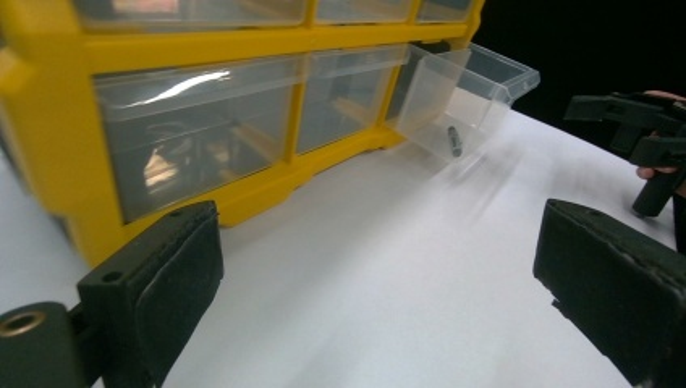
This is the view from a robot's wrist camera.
1. Is the surface at (x=434, y=350) nearer the camera than the surface at (x=120, y=97) is? (Y/N)
N
2. Is the surface at (x=130, y=42) nearer the camera than the surface at (x=639, y=128) is? (Y/N)
Y
3. Is the surface at (x=47, y=107) nearer the camera than the surface at (x=434, y=231) is? (Y/N)
Y
4. From the surface at (x=434, y=231), how far is the surface at (x=120, y=97)?
roughly 22.2 cm
5. Give me the direct distance from the surface at (x=639, y=128) to the surface at (x=130, y=42).
roughly 43.3 cm
6. How much is the distance from the surface at (x=47, y=107) to the surface at (x=117, y=143)?
roughly 3.9 cm
7. How far off is the surface at (x=117, y=143) from whoever took this picture?
roughly 15.5 cm
